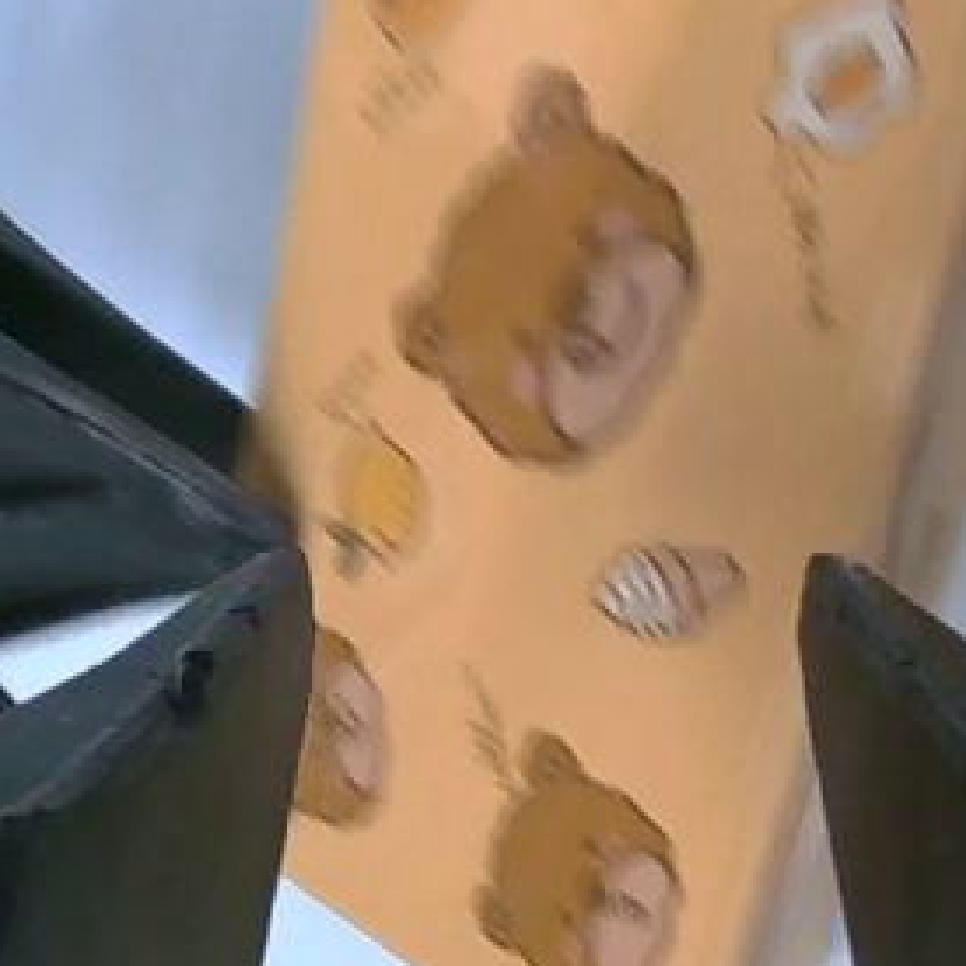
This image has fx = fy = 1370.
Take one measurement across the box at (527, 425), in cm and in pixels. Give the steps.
Real span ≈ 12.1 cm
Opposite edges: (263, 360), (952, 532)
Span in the image = √((952 - 263)² + (532 - 360)²) = 710 px
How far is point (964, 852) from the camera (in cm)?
9.1
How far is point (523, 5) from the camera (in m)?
0.209
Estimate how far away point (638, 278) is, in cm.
20.0
